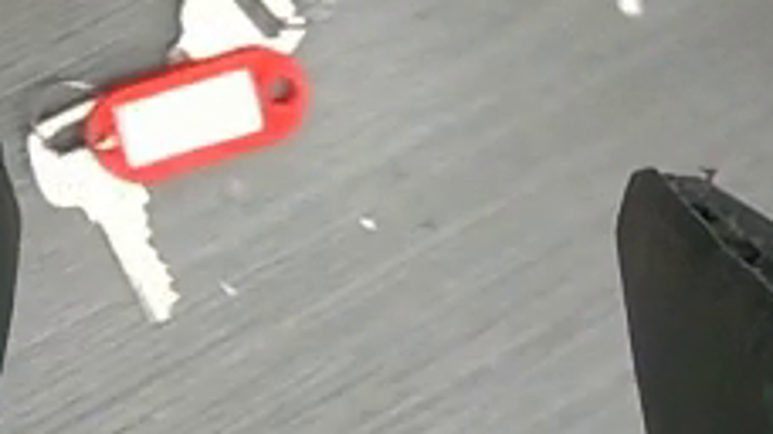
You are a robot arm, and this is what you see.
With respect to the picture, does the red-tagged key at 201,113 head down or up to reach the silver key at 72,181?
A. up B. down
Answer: B. down
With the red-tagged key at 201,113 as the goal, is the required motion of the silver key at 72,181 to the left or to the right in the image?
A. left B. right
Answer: B. right
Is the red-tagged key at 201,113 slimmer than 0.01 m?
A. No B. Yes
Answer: A. No
